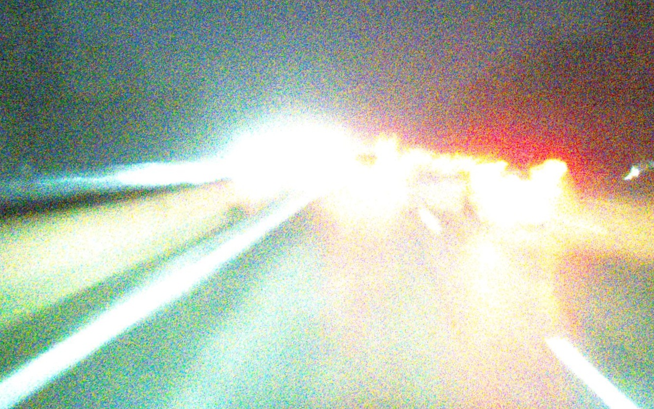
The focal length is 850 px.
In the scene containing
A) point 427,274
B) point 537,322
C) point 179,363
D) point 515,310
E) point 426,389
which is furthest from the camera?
point 427,274

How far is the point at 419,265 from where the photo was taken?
12.3 metres

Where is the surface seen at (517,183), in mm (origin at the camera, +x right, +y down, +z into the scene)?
(4056, -423, 17829)

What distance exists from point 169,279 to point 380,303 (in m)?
2.93

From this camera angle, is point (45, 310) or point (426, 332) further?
point (45, 310)

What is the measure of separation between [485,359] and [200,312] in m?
3.16

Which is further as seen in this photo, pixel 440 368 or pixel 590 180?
pixel 590 180

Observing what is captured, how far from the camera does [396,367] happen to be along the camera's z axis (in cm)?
635

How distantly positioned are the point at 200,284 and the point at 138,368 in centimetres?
414

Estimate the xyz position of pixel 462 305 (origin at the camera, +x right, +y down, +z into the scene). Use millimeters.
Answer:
(1423, 1012, 8879)

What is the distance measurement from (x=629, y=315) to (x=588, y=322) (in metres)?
0.81

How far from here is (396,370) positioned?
628 centimetres

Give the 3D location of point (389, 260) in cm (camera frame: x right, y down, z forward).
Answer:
(97, 82, 1300)

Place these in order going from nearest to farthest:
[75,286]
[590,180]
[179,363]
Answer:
1. [179,363]
2. [75,286]
3. [590,180]

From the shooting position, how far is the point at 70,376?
6110 millimetres

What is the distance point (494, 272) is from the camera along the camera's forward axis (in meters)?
11.2

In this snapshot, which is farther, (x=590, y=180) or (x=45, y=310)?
(x=590, y=180)

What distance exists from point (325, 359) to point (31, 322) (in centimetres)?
323

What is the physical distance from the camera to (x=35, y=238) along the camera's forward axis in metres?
9.08

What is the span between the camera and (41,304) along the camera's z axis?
28.3 ft

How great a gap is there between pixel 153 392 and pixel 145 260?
6882 millimetres

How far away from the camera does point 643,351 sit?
6800mm

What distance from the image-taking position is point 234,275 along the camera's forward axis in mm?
10979
